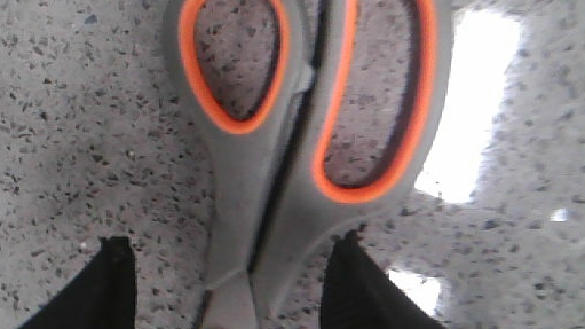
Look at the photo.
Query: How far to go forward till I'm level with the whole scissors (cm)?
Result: 3.9 cm
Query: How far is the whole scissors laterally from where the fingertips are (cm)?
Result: 0.8 cm right
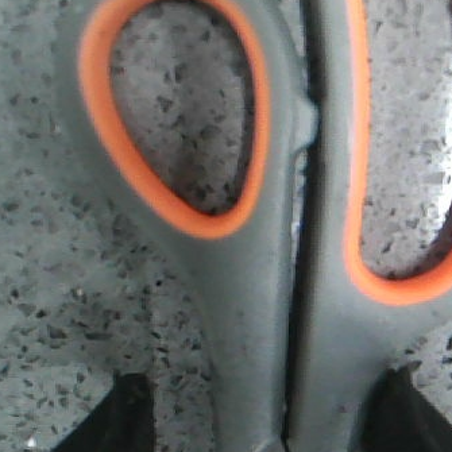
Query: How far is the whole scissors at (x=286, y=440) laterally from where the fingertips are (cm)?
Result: 0.4 cm right
